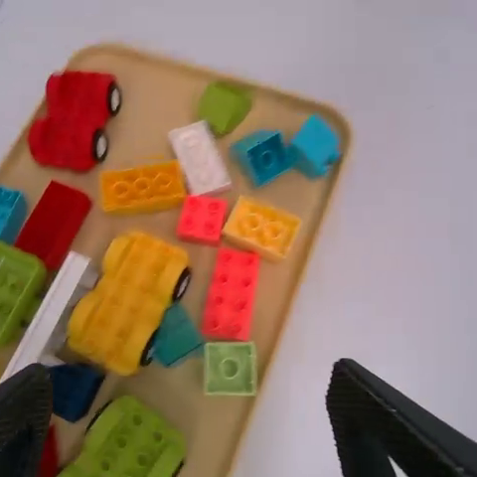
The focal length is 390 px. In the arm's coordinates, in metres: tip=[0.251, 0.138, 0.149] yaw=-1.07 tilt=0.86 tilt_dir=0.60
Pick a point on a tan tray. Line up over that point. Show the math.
Tan tray: pixel (149, 108)
Going straight down, the gripper lands at: (220, 395)
Error right in the image ~ -0.056 m
Error up in the image ~ 0.243 m
Image right, in the arm's axes = (cos(yaw), sin(yaw)) = (cos(-1.07), sin(-1.07)) = (0.480, -0.877)
Image up, in the arm's axes = (-sin(yaw), cos(yaw)) = (0.877, 0.480)
Move = error right * image right + error up * image up = -0.056 * (0.480, -0.877) + 0.243 * (0.877, 0.480) = (0.186, 0.166) m
New position = tip + move = (0.251, 0.138) + (0.186, 0.166) = (0.437, 0.304) m
Length of the move = sqrt(0.186**2 + 0.166**2) = 0.249 m
Lined up to begin with (within 0.02 m)? 0.249 >= 0.02, so no
